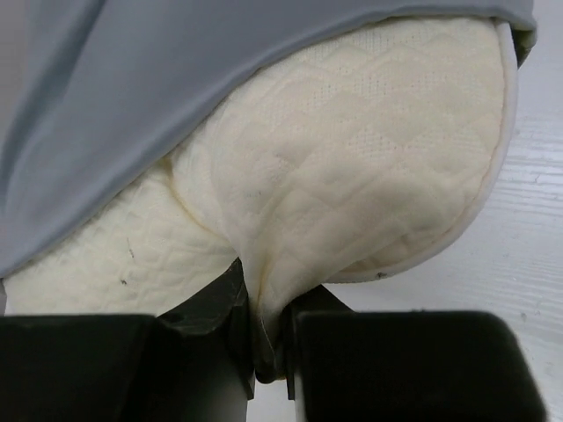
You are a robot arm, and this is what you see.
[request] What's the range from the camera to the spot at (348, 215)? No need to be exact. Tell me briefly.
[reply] Looks like 0.09 metres.
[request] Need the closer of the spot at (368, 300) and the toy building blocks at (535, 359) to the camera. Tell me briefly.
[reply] I can't spot any toy building blocks.
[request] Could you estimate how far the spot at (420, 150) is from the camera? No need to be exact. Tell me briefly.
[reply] Roughly 0.09 metres from the viewpoint.
